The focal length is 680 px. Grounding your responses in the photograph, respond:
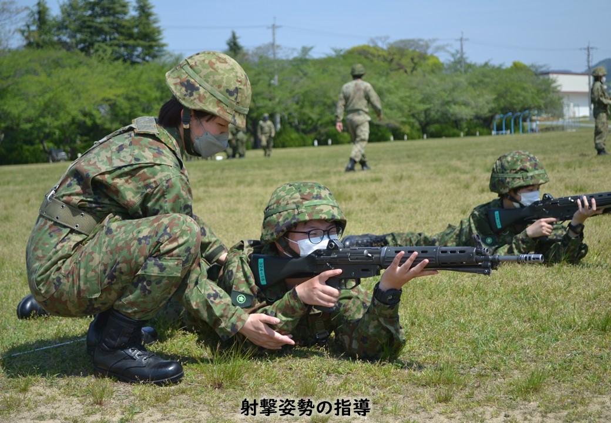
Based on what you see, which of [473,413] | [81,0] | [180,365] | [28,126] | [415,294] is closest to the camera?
[473,413]

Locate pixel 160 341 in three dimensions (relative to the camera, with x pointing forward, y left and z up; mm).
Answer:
(4801, 1025, -917)

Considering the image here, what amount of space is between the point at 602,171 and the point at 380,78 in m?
66.9

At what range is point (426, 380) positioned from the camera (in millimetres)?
3838

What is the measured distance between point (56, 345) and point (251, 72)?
60246mm

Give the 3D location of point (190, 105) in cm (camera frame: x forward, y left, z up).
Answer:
(406, 69, 63)

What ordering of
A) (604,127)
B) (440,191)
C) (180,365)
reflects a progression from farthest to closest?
1. (604,127)
2. (440,191)
3. (180,365)

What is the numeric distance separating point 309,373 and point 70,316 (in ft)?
4.78

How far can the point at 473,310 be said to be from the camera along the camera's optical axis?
511 cm

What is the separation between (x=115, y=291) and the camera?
3875mm

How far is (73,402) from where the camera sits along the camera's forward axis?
3.77m

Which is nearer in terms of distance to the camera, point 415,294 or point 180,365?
point 180,365

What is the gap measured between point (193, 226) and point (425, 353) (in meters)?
1.67

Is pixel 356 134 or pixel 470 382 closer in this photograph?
pixel 470 382

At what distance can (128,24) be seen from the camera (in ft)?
218

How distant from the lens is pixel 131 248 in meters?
3.77

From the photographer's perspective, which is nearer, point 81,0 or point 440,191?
point 440,191

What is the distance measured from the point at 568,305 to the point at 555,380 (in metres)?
1.45

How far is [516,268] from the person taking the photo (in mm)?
6281

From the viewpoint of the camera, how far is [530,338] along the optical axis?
4.42m

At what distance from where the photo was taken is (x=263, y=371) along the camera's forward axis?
4.12 m

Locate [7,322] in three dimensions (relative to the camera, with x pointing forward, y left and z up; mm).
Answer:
(5344, 2338, -873)

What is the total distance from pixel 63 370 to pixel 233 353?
108cm
